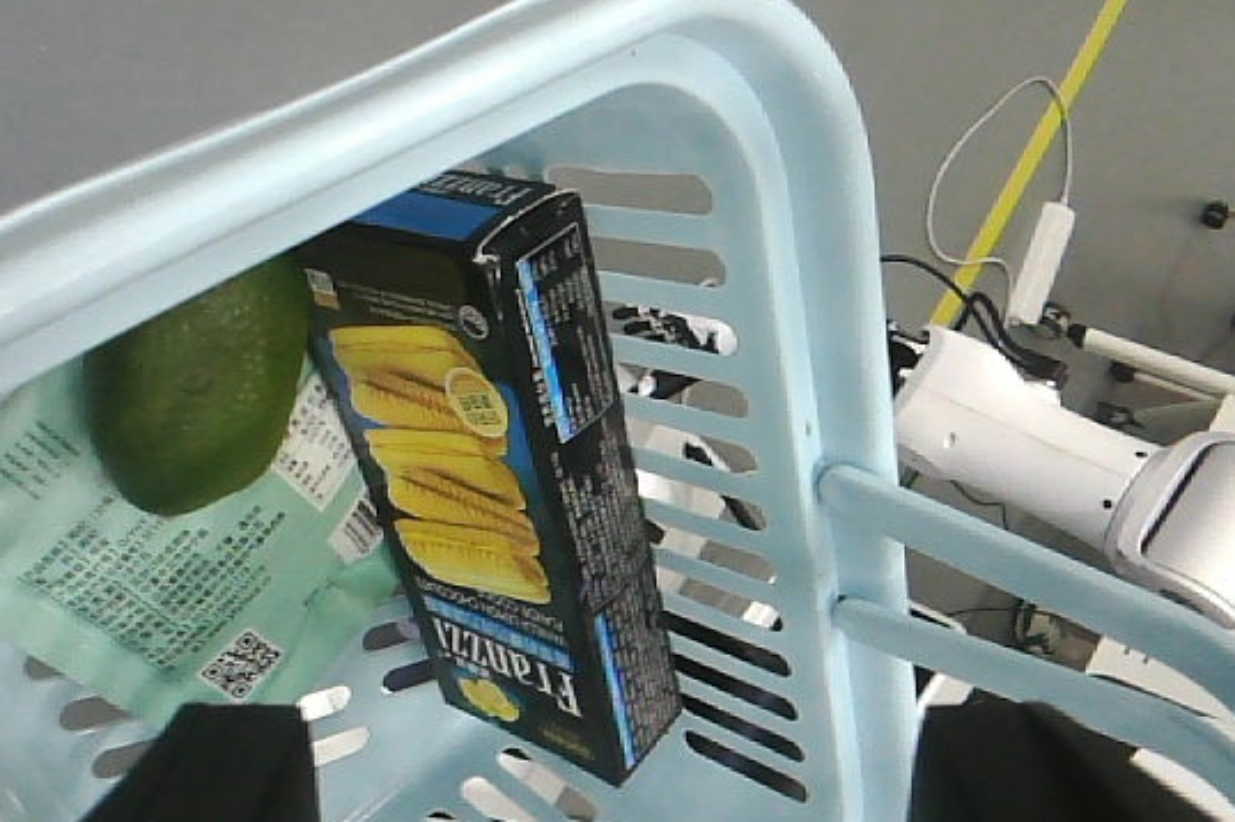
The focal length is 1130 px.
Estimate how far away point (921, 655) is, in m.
0.286
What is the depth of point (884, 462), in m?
0.283
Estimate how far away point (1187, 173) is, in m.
2.528
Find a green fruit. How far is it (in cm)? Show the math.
Pixel: (189, 393)
Edges: (100, 451), (303, 349)
Size in the image = sqrt((303 - 100)**2 + (451 - 349)**2) = 227 px
Real size ~ 5.8 cm
Depth = focal length * real size / size in the image = 1130 * 5.8 / 227 = 28.9 cm
